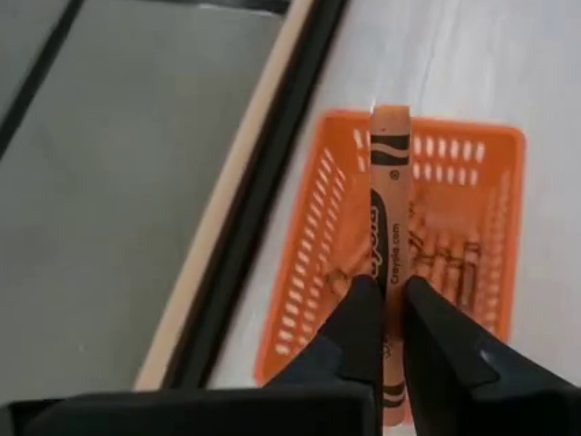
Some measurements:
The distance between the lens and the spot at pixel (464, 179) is 0.25m.
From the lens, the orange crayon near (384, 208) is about 0.09m away.
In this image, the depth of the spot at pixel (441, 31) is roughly 0.31m.
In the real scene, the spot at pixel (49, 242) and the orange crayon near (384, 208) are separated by 1.41m, point to point.
